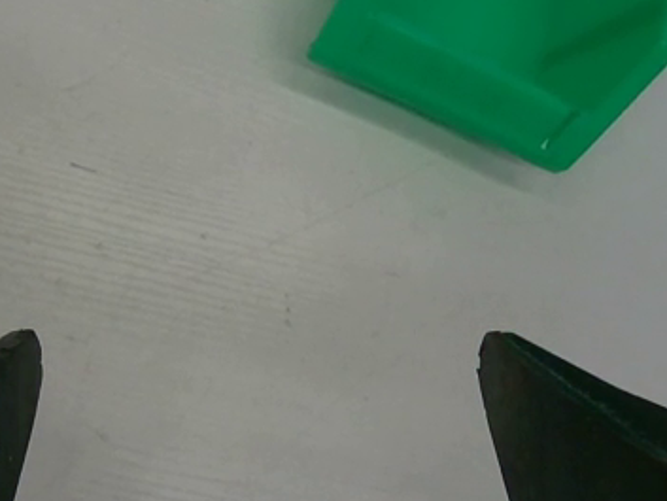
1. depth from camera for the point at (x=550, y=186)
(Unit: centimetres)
That's 33.8 centimetres.
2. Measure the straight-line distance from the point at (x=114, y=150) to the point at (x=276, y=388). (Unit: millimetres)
roughly 109 millimetres
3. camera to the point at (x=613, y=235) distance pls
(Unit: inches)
That's 13.7 inches.
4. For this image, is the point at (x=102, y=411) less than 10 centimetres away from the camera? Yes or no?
no
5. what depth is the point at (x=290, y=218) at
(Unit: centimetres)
Estimated at 29.3 centimetres.
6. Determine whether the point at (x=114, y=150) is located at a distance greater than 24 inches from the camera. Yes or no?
no
